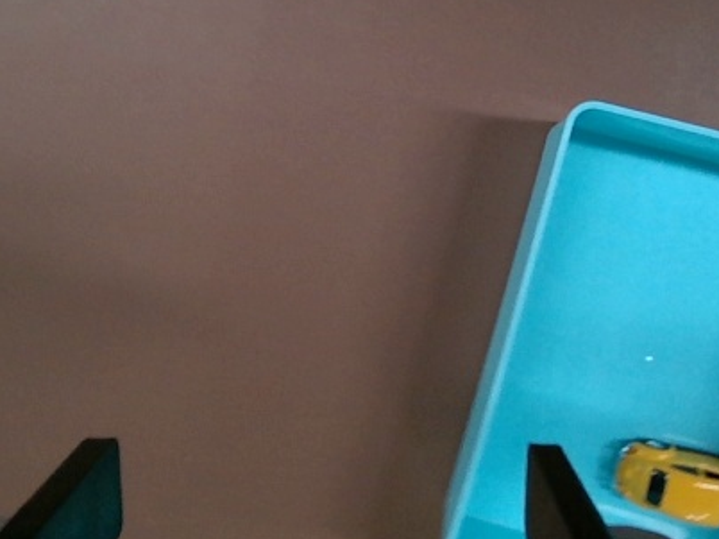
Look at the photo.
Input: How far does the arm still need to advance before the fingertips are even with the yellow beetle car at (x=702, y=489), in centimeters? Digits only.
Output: 28.7
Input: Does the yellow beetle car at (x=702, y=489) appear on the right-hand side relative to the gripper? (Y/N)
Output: Y
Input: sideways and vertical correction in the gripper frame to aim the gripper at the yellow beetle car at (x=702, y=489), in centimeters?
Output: right by 23.8 / down by 16.8
